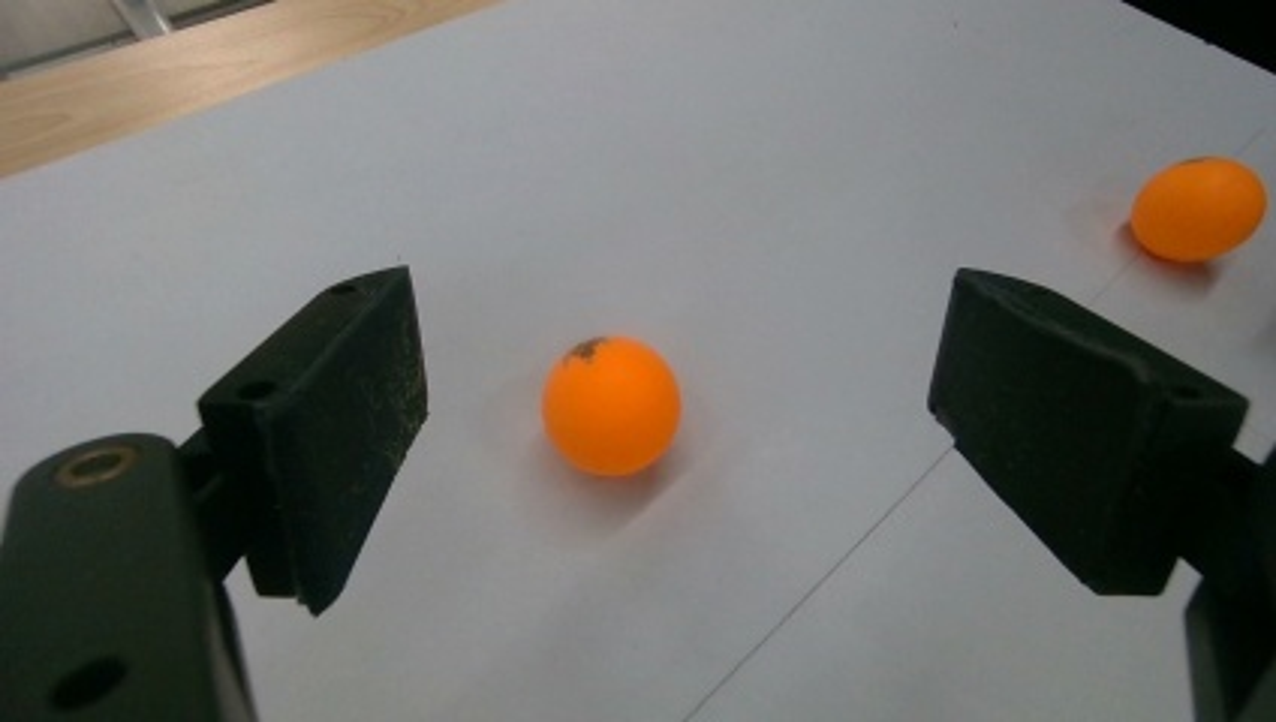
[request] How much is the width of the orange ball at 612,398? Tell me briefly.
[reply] For the orange ball at 612,398, the width is 37 mm.
